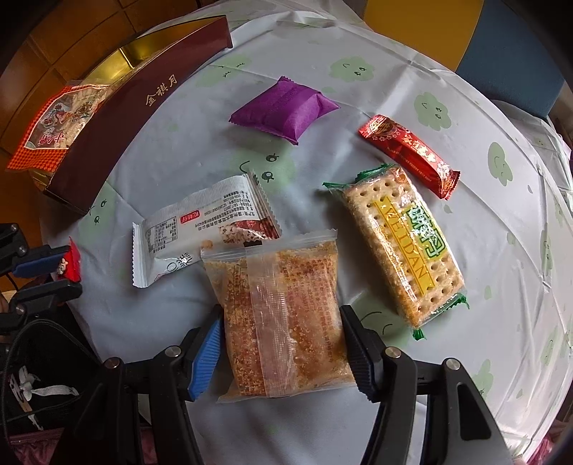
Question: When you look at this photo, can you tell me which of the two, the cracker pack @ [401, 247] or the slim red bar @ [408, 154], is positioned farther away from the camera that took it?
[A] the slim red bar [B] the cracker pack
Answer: [A] the slim red bar

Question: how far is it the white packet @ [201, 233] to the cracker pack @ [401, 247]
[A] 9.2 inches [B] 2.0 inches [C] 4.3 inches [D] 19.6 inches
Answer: [C] 4.3 inches

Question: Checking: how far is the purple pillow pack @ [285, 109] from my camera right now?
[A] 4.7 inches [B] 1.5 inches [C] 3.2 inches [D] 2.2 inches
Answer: [A] 4.7 inches

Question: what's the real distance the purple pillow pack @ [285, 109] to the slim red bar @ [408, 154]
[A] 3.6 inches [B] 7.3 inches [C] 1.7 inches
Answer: [A] 3.6 inches

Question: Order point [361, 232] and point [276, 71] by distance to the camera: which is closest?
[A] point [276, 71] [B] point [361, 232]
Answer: [B] point [361, 232]

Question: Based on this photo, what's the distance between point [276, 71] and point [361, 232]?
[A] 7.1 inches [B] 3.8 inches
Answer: [A] 7.1 inches

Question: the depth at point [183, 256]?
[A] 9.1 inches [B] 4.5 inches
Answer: [B] 4.5 inches

